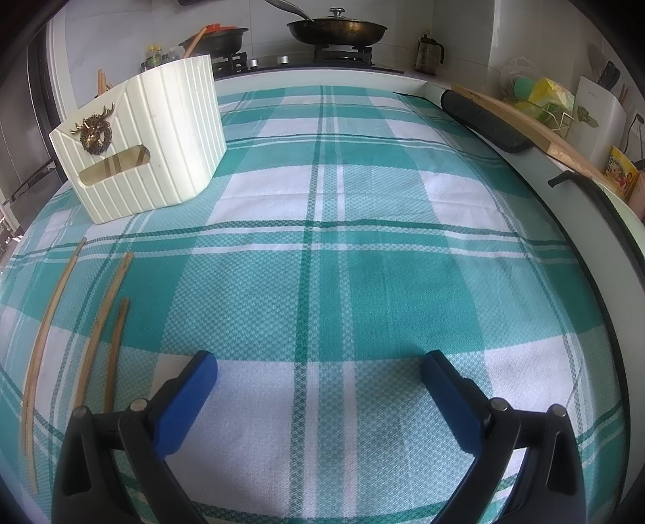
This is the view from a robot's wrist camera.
**Question:** Can you tell how far the spot at (256, 107) is from the camera?
**Answer:** ~371 millimetres

**Question:** Which sits in front relative to the camera, the spot at (329, 277) or the spot at (356, 418)?
**Answer:** The spot at (356, 418)

**Question:** What's the camera's distance to the spot at (225, 327)?
**Answer:** ~122 millimetres

**Question:** If you measured straight from the spot at (329, 277) to the spot at (390, 251) with a ruler, what would you get?
**Answer:** ~44 millimetres

**Question:** Estimate the real-world distance between the spot at (215, 230) and the spot at (356, 418).
**Answer:** ~149 millimetres

**Question:** how far away is the spot at (390, 251) from the camera in this shot
**Answer:** ~152 millimetres

**Question:** The spot at (240, 403) — depth?
**Answer:** ~99 millimetres

**Question:** What's the distance between the spot at (225, 327) and the spot at (240, 403)?
**Answer:** ~41 millimetres

